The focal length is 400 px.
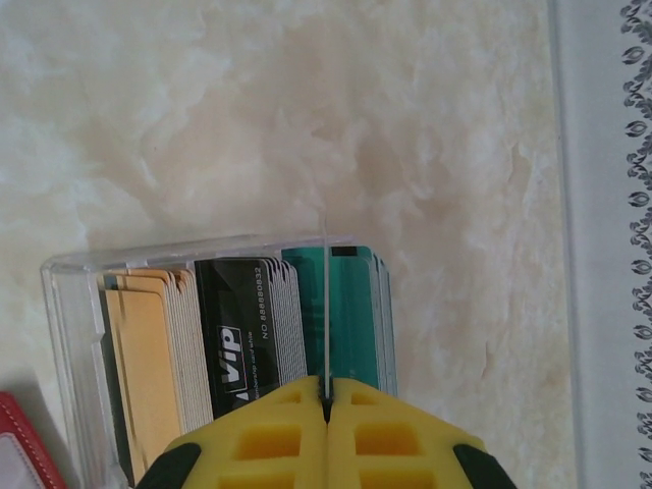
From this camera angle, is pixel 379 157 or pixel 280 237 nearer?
pixel 280 237

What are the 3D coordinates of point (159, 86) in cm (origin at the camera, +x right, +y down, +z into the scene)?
(-7.8, -7.7, 18.7)

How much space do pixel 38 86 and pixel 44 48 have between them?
0.052 feet

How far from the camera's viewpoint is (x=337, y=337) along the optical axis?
166 mm

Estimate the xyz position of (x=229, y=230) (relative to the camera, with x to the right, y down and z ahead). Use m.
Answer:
(-0.050, -0.009, 0.207)

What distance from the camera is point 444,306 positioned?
0.286 m

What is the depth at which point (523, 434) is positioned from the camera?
13.38 inches

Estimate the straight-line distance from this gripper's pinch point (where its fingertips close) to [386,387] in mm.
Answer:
73

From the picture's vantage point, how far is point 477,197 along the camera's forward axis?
0.983 feet

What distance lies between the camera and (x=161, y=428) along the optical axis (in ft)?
0.490

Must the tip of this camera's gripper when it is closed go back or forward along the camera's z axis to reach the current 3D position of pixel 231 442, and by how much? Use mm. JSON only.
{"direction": "back", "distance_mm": 28}

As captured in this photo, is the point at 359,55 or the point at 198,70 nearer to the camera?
the point at 198,70

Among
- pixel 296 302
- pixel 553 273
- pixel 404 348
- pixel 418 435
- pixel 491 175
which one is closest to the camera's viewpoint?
pixel 418 435

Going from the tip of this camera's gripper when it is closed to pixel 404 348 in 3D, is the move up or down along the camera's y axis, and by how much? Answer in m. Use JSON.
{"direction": "down", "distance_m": 0.032}

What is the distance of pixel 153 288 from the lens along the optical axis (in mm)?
142

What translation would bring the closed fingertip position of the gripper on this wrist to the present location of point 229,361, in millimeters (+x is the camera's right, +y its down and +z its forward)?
(-41, 11, 72)

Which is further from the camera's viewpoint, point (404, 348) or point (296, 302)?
point (404, 348)

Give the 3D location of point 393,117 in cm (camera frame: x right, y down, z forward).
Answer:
(4.3, -8.4, 25.7)

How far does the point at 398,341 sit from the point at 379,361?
0.114 m

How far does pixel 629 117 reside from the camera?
33.6cm

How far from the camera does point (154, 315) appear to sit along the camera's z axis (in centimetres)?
14.2

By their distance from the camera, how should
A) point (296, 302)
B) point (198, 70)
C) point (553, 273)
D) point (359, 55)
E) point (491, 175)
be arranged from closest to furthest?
point (296, 302) < point (198, 70) < point (359, 55) < point (491, 175) < point (553, 273)

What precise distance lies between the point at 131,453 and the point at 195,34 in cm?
19.2

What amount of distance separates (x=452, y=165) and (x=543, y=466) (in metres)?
0.285

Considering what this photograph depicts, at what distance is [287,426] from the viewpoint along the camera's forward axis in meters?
0.070

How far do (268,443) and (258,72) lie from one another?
191 millimetres

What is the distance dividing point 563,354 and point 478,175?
0.644 ft
